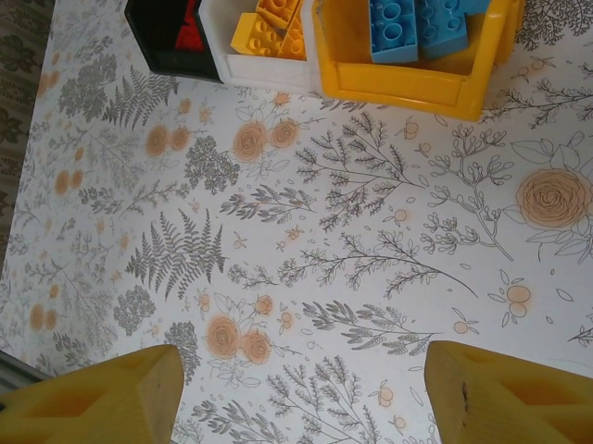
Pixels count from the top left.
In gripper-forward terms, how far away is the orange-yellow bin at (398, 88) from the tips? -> about 0.197 meters
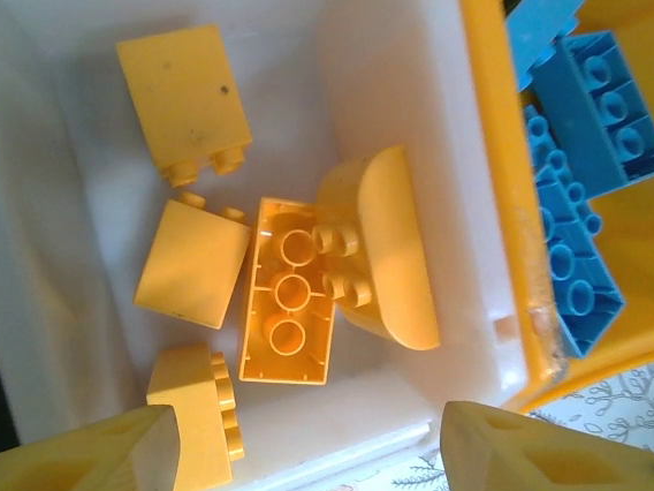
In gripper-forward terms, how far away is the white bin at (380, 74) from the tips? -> about 0.077 meters
